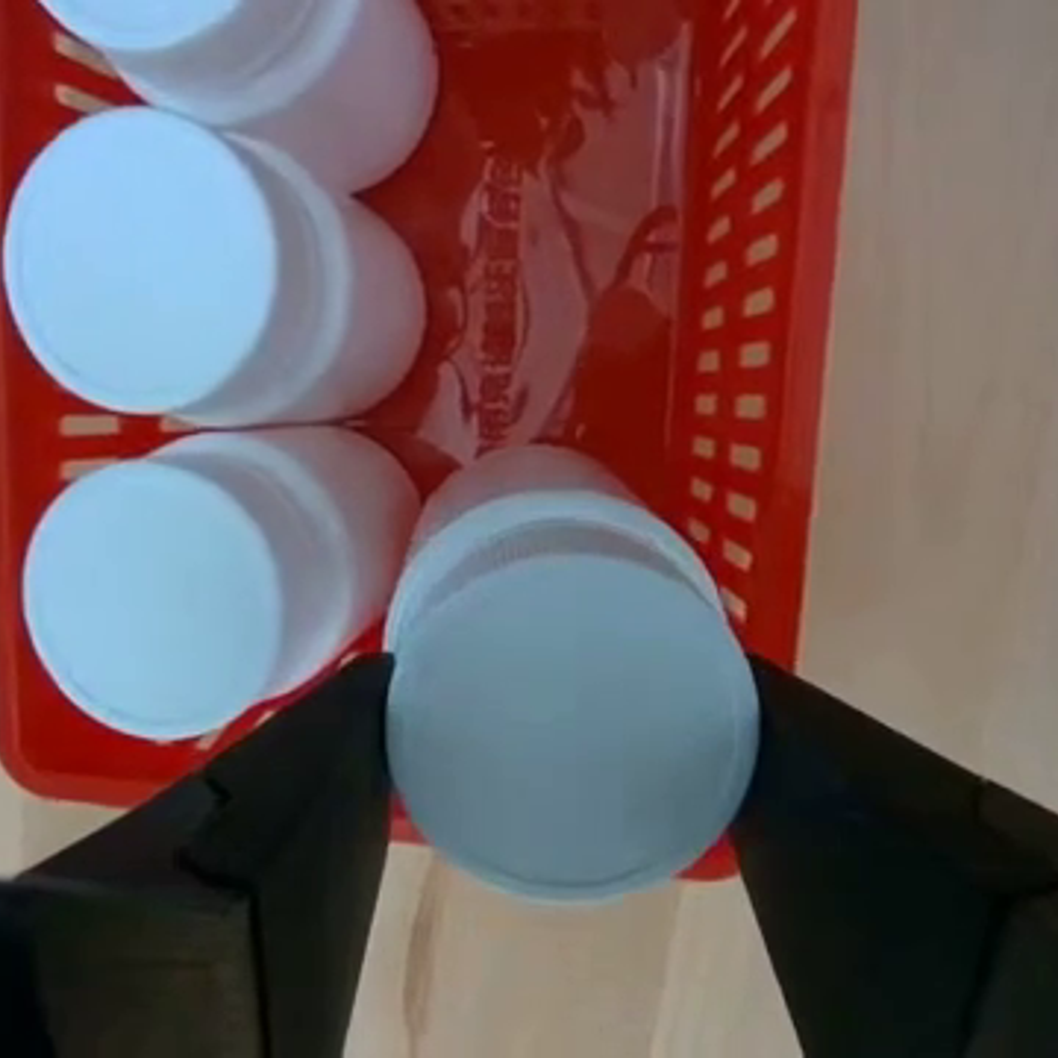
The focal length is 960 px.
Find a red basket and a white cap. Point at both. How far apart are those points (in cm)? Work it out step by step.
Red basket: pixel (606, 204), depth ≈ 16.8 cm
White cap: pixel (574, 709), depth ≈ 8.9 cm
Difference in the image plane ≈ 7.7 cm
Depth difference = 16.8 - 8.9 = 7.9 cm
Total distance = √(difference in the image plane² + depth difference²) = √(7.7² + 7.9²) = 11.0 cm
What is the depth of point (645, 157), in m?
0.166
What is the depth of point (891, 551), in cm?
16.8
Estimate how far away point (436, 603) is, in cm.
9.2
